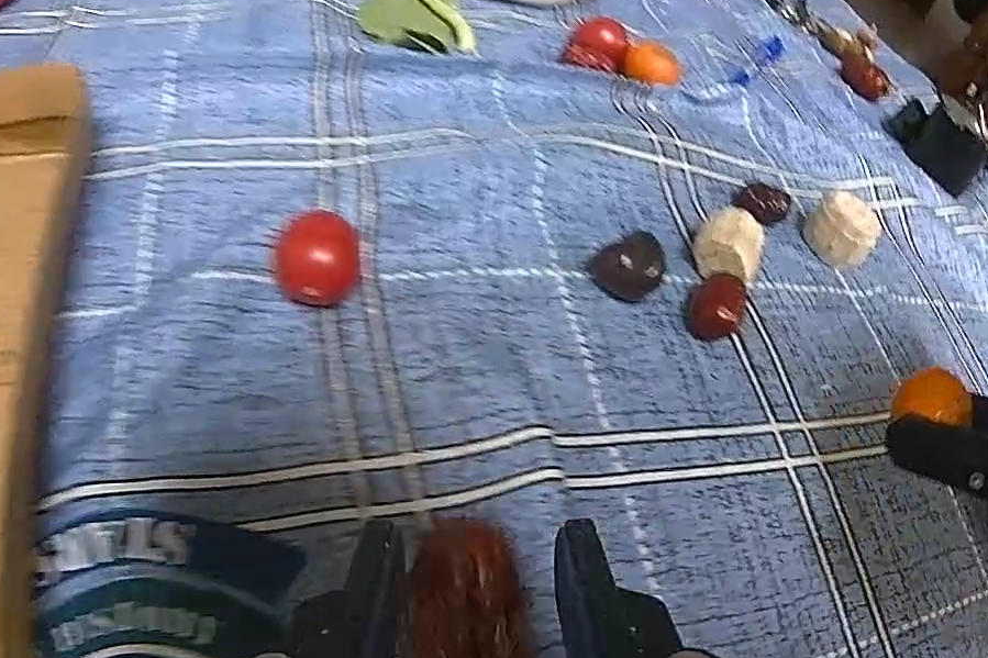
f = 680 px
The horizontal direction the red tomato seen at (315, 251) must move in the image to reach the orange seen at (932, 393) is right.
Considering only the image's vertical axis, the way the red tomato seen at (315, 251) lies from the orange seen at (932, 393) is up.
